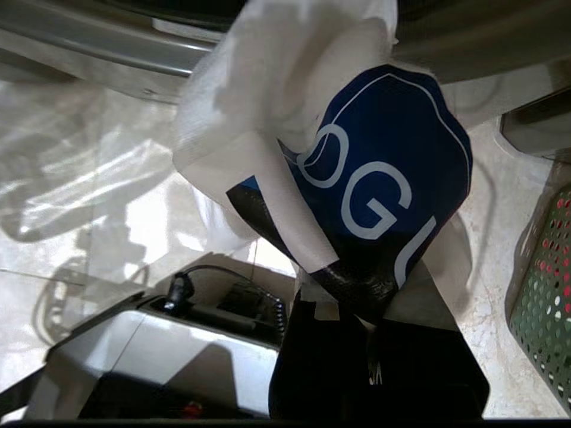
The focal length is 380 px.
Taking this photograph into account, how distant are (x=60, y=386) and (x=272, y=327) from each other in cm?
30.3

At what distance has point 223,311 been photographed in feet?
1.89

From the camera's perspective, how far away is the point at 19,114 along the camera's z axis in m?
0.80

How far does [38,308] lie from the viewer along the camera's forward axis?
0.85 m

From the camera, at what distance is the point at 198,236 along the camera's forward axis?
0.78 meters

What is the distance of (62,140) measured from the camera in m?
0.80

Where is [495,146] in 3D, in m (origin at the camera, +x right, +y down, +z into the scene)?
(0.383, -0.124, 0.677)

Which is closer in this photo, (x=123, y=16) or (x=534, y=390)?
(x=123, y=16)

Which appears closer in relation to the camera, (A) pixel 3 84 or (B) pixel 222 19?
(B) pixel 222 19

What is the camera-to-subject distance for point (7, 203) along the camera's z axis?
0.83 meters

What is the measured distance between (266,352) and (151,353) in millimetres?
157

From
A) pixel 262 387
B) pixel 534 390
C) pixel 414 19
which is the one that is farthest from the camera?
pixel 534 390

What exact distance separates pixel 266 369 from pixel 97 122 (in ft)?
1.88

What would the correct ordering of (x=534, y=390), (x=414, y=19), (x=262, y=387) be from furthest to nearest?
(x=534, y=390), (x=262, y=387), (x=414, y=19)

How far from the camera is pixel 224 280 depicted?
28.02 inches

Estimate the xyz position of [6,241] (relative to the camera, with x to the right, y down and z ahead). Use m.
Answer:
(-0.566, 0.057, 0.844)

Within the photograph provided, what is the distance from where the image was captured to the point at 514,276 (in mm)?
692

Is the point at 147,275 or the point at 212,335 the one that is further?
the point at 147,275

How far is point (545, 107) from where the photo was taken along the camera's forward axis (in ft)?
1.55

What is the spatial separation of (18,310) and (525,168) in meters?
1.05

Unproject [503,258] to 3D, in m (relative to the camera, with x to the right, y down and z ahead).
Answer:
(0.409, 0.083, 0.693)

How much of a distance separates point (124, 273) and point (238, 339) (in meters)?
0.39

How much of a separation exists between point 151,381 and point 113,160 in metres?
0.44
